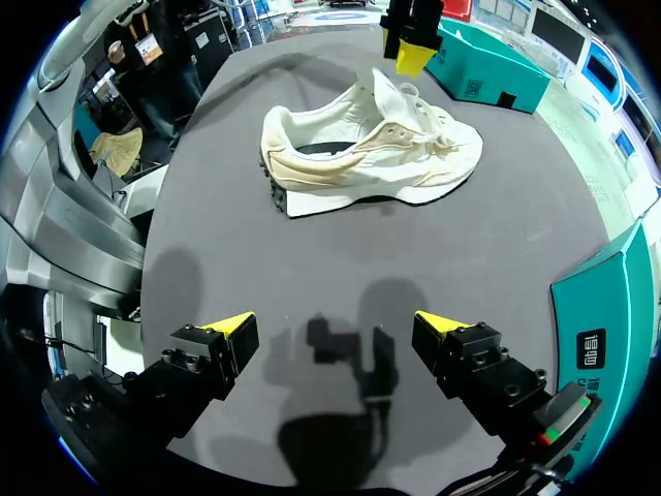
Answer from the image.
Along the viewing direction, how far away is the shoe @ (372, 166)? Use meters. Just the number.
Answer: 0.200
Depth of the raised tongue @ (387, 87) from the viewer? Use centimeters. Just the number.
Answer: 16.8
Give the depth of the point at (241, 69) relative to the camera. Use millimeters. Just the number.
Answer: 492
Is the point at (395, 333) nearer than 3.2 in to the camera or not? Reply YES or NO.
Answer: NO.
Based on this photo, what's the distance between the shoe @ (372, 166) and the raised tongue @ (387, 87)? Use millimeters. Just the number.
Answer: 83
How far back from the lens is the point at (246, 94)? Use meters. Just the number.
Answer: 0.408
